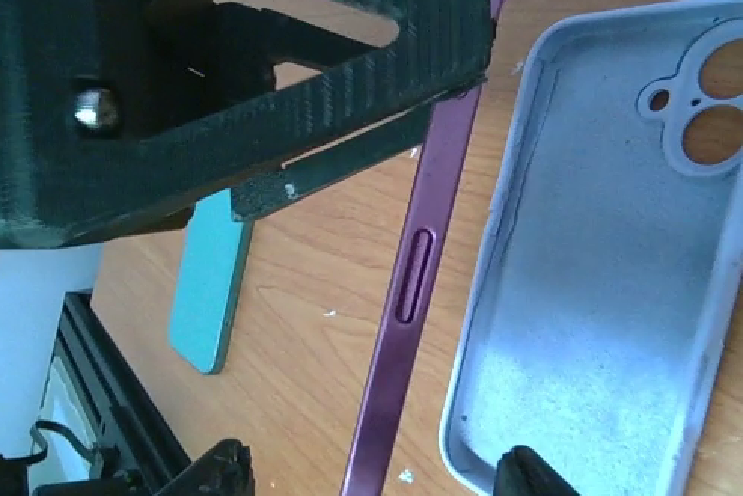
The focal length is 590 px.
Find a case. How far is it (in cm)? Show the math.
Position in the image: (618, 237)
Edge pixels: (489, 216), (738, 282)
Span in pixels = sqrt((738 - 489)^2 + (282 - 216)^2) = 258 px
True span: about 7.7 cm
Depth = focal length * true span / span in pixels = 590 * 7.7 / 258 = 17.6 cm
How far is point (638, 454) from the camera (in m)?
0.160
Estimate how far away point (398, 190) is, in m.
0.246
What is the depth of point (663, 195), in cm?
16.3
